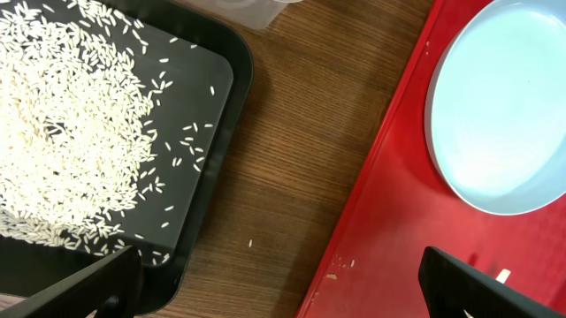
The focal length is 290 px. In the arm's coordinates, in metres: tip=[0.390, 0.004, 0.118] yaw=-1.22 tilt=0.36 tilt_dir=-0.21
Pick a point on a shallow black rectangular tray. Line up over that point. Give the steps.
Shallow black rectangular tray: pixel (36, 265)
Spot straight below the gripper: (249, 178)
Gap right in the picture ≈ -0.141 m
Gap up in the picture ≈ -0.052 m
Picture right, in the arm's axes = (cos(yaw), sin(yaw)) = (cos(-1.22), sin(-1.22)) = (0.344, -0.939)
Picture up, in the arm's axes = (-sin(yaw), cos(yaw)) = (0.939, 0.344)
Move = gap right × picture right + gap up × picture up = -0.141 × (0.344, -0.939) + (-0.052) × (0.939, 0.344) = (-0.097, 0.115) m
New position = tip + move = (0.390, 0.004) + (-0.097, 0.115) = (0.293, 0.119) m
Length of the move = √((-0.097)² + 0.115²) = 0.150 m
Lined up to begin with (within 0.02 m)? 0.150 ≥ 0.02, so no
